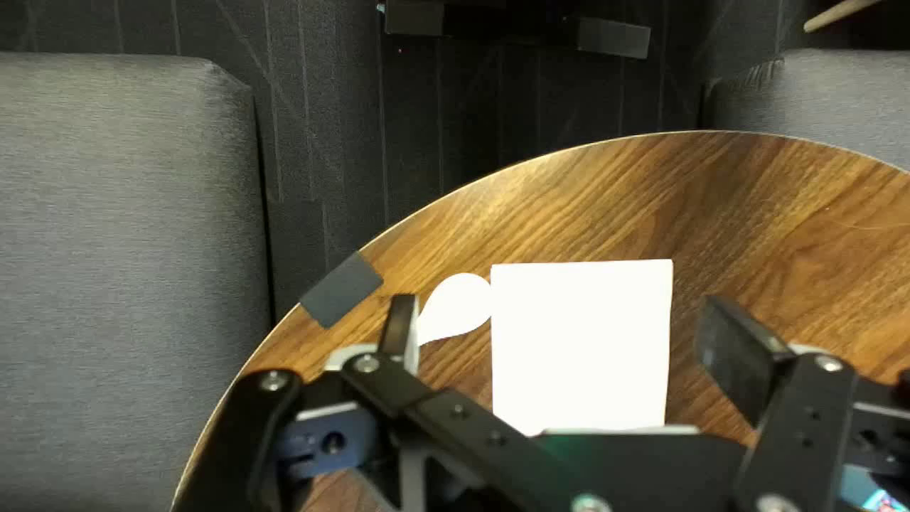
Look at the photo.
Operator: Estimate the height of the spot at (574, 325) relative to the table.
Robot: ~0 millimeters
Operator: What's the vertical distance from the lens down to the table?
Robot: ~334 millimeters
